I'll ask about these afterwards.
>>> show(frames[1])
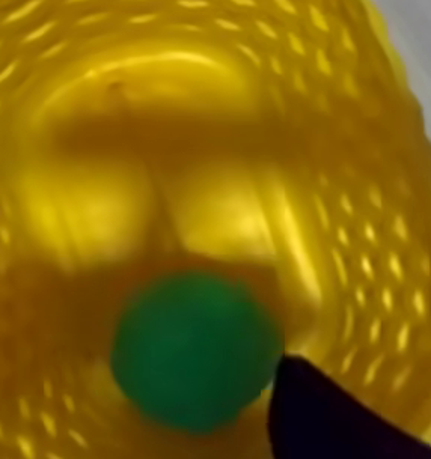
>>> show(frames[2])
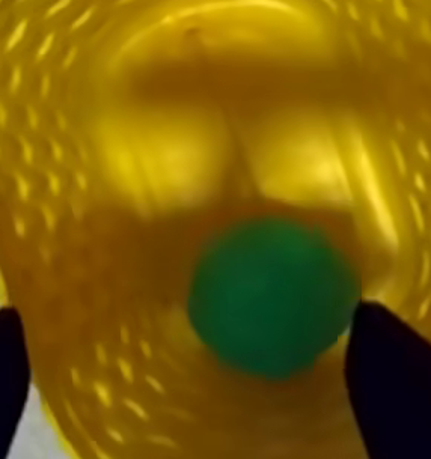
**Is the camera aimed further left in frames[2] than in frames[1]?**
yes

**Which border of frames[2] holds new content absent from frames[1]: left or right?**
left

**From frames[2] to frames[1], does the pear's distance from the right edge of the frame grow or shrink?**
grow

